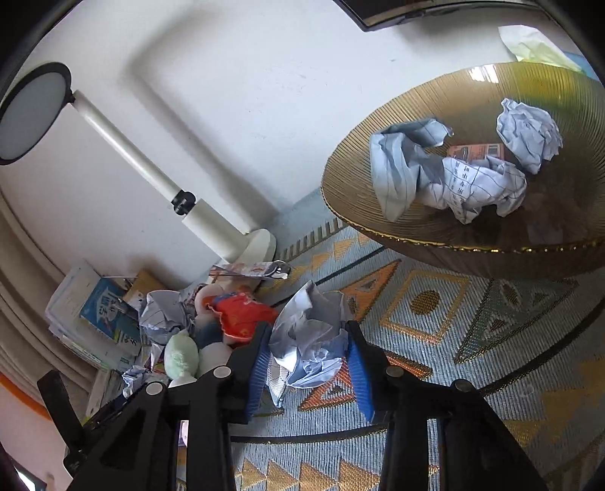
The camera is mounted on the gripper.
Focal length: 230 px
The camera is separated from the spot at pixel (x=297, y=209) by 0.35m.
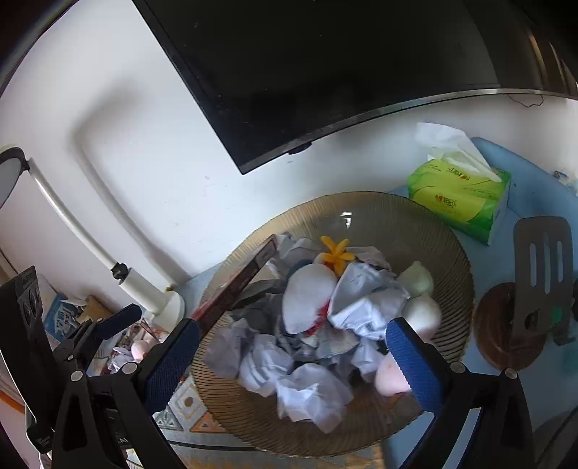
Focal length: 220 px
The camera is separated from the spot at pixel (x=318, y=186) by 0.34m.
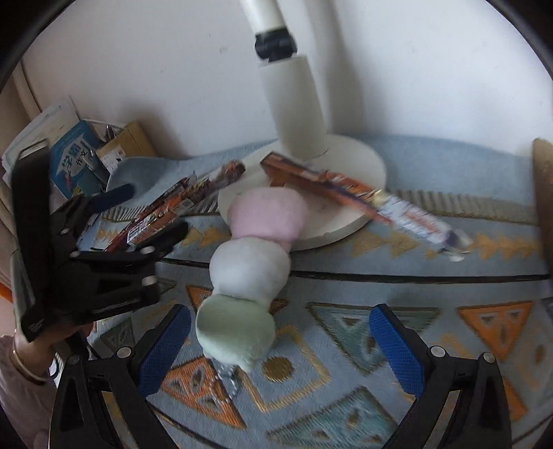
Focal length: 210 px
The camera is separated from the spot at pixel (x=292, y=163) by 0.17m.
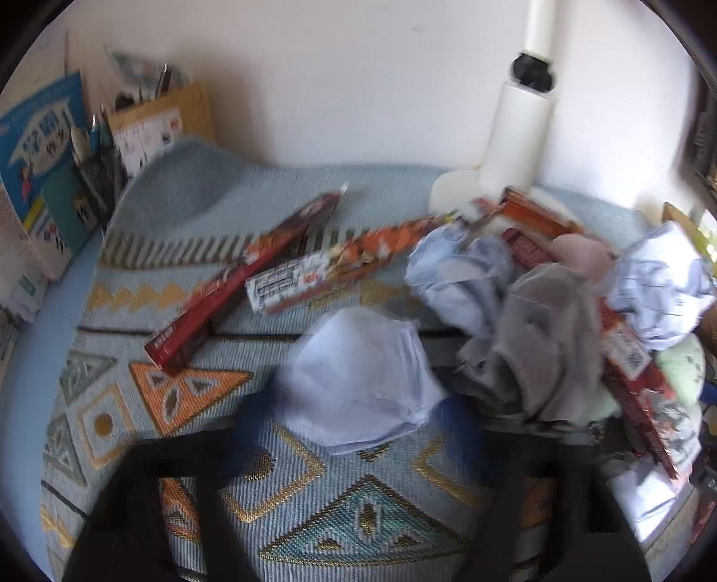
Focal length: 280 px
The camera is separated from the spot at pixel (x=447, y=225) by 0.13m.
